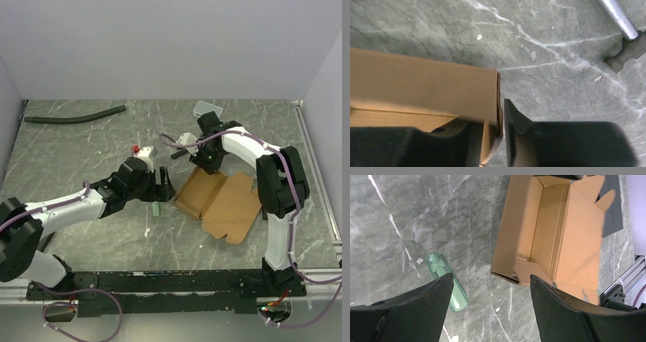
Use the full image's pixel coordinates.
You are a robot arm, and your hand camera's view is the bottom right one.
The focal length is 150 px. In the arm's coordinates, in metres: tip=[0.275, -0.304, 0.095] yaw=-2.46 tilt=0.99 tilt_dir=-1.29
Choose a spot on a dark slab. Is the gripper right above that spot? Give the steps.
Dark slab: pixel (613, 217)
Spot straight below the gripper: (464, 270)
Offset right in the image ≈ 0.363 m
Offset up in the image ≈ 0.122 m
Image right, in the arm's axes = (cos(yaw), sin(yaw)) = (cos(-2.46), sin(-2.46)) = (-0.777, -0.630)
Image up, in the arm's axes = (-sin(yaw), cos(yaw)) = (0.630, -0.777)
Move = offset right × image right + offset up × image up = 0.363 × (-0.777, -0.630) + 0.122 × (0.630, -0.777) = (-0.205, -0.323) m
New position = tip + move = (0.275, -0.304) + (-0.205, -0.323) = (0.070, -0.627) m
Distance to move = √((-0.205)² + (-0.323)²) = 0.383 m
Lined up (within 0.02 m)? 0.383 ≥ 0.02, so no
